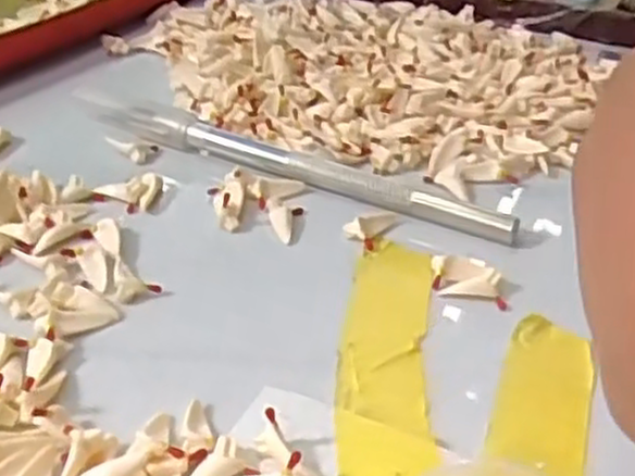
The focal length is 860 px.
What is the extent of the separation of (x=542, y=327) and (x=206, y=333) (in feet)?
0.263

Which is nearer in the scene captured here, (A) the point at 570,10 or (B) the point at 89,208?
(B) the point at 89,208

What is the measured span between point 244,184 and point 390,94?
73mm

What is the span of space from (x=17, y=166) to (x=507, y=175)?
0.152 m

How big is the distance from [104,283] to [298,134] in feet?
0.278

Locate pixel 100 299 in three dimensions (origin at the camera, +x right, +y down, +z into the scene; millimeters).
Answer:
(-52, 15, 204)

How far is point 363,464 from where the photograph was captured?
0.547 ft

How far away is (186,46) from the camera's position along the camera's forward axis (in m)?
0.322

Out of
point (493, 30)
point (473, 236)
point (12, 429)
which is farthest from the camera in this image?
point (493, 30)

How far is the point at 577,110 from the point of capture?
29.0 cm

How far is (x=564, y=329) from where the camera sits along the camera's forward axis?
20.6cm

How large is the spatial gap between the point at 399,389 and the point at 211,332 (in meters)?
0.047

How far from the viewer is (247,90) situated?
0.287 meters

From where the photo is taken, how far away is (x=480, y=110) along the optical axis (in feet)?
0.938

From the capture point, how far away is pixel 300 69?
11.85 inches

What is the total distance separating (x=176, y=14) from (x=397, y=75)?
10.1 cm

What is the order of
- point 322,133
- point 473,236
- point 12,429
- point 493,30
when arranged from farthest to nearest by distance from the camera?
point 493,30, point 322,133, point 473,236, point 12,429

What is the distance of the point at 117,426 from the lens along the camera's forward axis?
176mm

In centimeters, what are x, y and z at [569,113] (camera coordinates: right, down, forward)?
(8.4, -4.2, 28.8)

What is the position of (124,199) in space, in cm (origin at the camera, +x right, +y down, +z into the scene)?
(-5.5, -1.1, 24.3)

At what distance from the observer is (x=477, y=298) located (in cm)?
21.3

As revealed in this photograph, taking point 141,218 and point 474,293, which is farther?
point 141,218

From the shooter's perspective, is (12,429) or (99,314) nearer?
(12,429)
